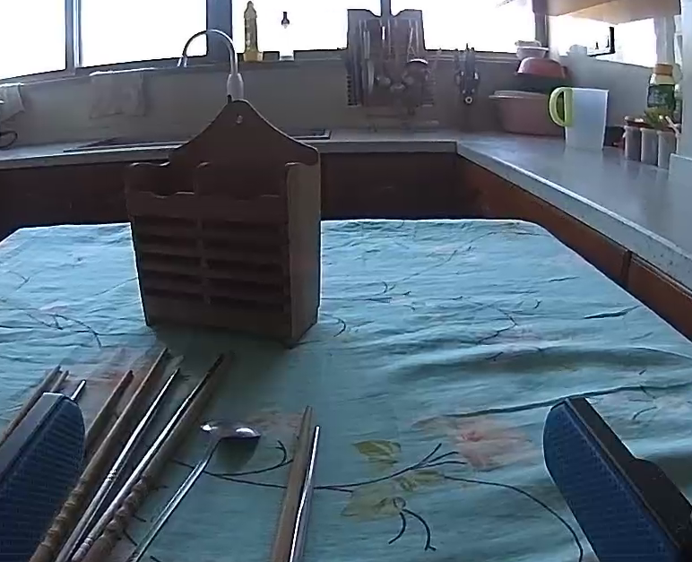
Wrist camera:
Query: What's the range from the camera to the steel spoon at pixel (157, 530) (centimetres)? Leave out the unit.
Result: 22.8
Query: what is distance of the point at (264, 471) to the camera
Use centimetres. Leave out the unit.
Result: 27.7
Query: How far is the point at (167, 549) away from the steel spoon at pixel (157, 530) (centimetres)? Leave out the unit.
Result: 1.3
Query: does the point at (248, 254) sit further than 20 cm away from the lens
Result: yes
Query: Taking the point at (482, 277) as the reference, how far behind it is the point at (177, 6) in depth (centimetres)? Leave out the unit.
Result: 139.6
